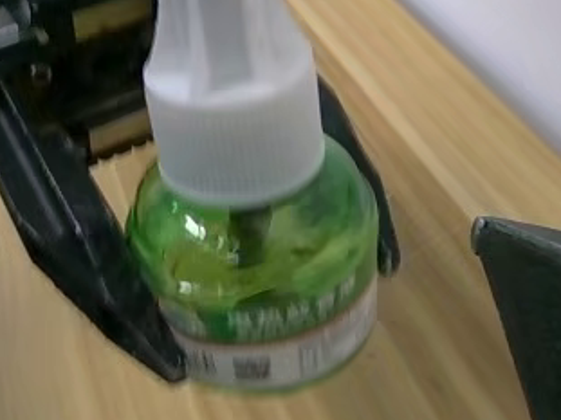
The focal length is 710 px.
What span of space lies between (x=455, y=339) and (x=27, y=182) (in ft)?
0.640

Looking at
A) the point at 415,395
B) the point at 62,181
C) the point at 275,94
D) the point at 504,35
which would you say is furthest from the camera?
the point at 504,35

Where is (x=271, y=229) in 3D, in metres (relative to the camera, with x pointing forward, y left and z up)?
(0.115, 0.002, -0.003)

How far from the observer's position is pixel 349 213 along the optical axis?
4.74 inches

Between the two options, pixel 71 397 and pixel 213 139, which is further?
pixel 71 397

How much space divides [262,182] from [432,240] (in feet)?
0.715

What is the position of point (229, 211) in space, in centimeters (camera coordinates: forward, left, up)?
(11.5, 0.8, 0.0)

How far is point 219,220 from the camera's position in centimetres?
11.6

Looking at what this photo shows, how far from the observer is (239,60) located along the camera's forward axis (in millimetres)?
98

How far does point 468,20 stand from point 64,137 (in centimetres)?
34.0

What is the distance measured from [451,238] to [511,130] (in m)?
0.076

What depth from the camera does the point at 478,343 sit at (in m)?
0.287

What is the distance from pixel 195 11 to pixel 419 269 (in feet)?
0.762

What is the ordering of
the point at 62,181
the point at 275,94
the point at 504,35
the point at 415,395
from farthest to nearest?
the point at 504,35
the point at 415,395
the point at 62,181
the point at 275,94

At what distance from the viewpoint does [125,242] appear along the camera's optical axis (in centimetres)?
13.5

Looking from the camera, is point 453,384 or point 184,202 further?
point 453,384

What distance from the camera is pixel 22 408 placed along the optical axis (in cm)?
27.3

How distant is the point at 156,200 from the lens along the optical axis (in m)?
0.125

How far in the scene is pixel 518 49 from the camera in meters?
0.408

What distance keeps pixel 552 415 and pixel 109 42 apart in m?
0.117

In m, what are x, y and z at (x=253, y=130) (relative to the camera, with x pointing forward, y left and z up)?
(0.104, 0.004, 0.012)

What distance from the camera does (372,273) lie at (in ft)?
0.420

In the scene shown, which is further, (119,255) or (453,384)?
(453,384)
